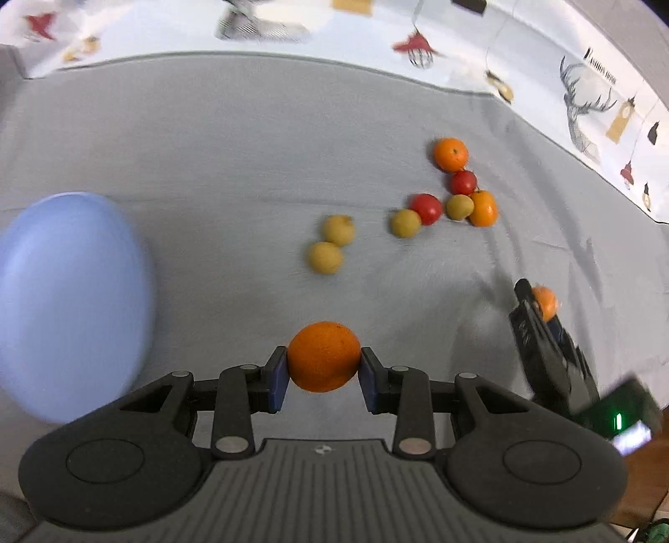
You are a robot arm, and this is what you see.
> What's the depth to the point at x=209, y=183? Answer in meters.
Approximately 0.257 meters
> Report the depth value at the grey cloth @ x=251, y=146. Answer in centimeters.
Approximately 27.1 centimeters
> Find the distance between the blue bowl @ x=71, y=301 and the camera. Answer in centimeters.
Approximately 20.0 centimeters
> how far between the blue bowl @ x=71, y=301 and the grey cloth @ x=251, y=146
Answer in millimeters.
Approximately 218 millimeters
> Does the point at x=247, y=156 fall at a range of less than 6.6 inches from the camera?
No
